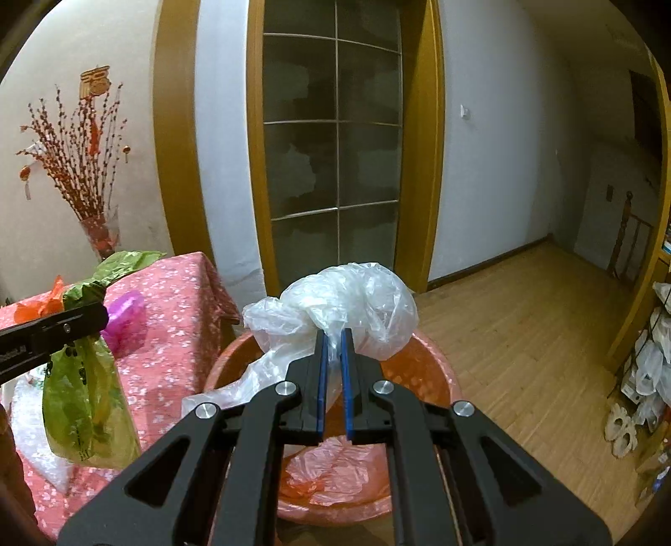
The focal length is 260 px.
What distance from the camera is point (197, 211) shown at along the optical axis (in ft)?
2.843

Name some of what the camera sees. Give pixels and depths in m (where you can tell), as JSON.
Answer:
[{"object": "glass-paned door", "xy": [336, 147]}, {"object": "wooden floor", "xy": [524, 336], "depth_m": 1.255}, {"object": "basket", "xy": [436, 370], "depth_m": 0.270}, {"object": "clear white plastic bag", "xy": [357, 298]}]

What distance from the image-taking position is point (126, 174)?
67.3cm

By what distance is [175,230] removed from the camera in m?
0.857

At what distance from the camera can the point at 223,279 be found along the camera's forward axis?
104.8cm

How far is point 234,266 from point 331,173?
2.419ft

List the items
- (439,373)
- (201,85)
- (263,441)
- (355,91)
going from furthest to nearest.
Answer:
(355,91), (201,85), (439,373), (263,441)

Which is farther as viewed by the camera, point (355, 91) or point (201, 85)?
point (355, 91)

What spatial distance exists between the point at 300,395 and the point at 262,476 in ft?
0.108

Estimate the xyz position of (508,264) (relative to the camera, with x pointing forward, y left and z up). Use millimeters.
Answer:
(2069, -1667, 86)

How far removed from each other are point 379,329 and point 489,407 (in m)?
1.168

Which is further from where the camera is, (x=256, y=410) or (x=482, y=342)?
(x=482, y=342)

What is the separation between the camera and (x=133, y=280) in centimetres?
41.6

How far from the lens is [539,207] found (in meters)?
2.196

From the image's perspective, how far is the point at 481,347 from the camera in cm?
123.2

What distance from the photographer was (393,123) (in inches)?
54.10

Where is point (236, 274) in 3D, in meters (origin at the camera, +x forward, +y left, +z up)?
(1.072, 0.426, -0.005)

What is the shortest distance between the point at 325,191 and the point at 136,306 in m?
1.256
